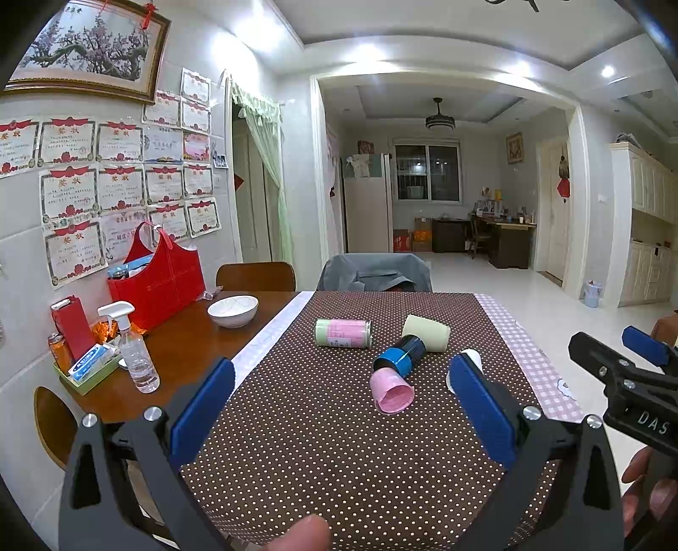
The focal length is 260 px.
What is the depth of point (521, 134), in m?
3.072
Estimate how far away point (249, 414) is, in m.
0.413
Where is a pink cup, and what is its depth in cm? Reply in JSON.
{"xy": [392, 393], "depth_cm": 41.6}
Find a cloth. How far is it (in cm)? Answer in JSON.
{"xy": [351, 270], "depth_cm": 121.0}
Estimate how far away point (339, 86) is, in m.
2.237
